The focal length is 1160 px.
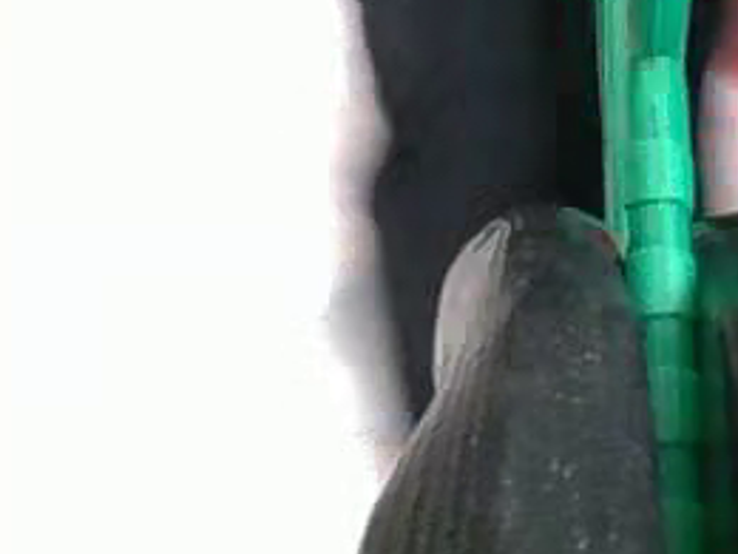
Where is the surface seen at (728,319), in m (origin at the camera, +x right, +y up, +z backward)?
(0.023, -0.003, -0.073)

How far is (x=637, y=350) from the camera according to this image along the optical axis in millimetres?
71

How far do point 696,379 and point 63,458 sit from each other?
90.3cm

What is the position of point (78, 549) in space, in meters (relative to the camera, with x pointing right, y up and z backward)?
(-0.208, -0.198, -0.908)

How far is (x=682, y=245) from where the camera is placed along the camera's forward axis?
0.085 m

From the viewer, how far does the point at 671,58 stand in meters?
0.094

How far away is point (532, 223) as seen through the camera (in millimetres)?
82

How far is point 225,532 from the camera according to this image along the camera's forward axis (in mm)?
922

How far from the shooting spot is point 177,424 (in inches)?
37.60

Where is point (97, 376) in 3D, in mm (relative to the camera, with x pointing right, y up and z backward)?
(-209, -76, -965)

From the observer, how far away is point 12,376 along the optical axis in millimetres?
959

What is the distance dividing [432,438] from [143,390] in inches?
36.08

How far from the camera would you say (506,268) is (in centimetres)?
7.7

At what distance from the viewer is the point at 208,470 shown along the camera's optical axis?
94.2 centimetres
